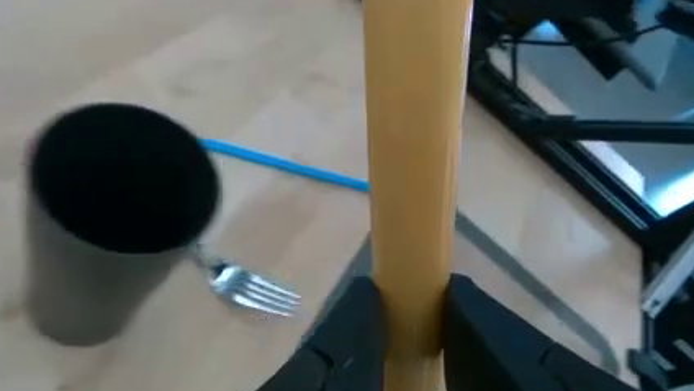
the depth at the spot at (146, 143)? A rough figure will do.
25 cm.
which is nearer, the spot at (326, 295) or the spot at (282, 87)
The spot at (326, 295).
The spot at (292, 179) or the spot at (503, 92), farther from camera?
The spot at (503, 92).
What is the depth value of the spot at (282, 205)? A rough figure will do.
42 cm.
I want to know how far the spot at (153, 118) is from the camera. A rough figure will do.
24 cm.
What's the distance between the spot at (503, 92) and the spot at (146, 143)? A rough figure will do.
53 cm.
